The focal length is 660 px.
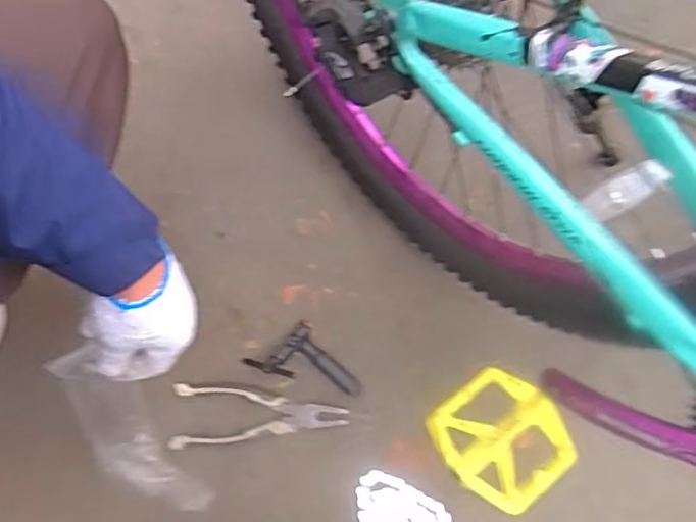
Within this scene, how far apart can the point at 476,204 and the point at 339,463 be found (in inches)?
13.76

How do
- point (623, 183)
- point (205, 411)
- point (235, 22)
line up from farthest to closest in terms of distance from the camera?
1. point (235, 22)
2. point (205, 411)
3. point (623, 183)

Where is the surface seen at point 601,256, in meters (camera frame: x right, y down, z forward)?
(0.183, -0.003, 0.478)

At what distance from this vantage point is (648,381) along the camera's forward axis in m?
0.707

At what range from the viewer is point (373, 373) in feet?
2.546

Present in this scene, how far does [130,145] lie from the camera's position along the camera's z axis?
0.813 meters

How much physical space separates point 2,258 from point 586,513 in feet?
2.140

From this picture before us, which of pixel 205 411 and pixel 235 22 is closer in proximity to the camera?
pixel 205 411

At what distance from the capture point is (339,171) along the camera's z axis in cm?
81.1

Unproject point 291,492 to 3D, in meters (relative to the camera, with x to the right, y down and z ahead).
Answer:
(-0.064, 0.261, 0.747)

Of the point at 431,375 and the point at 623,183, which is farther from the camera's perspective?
the point at 431,375

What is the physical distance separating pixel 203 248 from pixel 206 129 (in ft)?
0.473

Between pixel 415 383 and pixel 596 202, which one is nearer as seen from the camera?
pixel 596 202

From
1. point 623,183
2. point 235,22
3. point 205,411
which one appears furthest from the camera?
point 235,22

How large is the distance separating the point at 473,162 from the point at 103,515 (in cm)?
59.4

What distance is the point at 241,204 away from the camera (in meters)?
0.802

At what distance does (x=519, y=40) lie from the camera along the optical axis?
39.5cm

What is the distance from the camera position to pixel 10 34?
466 mm

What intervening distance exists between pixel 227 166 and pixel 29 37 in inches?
13.55

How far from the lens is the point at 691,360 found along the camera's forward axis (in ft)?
1.579

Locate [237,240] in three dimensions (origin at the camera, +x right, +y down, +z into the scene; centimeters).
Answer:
(-13.4, -2.5, 80.0)

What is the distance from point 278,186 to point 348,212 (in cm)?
9.1

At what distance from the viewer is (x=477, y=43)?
41.4cm
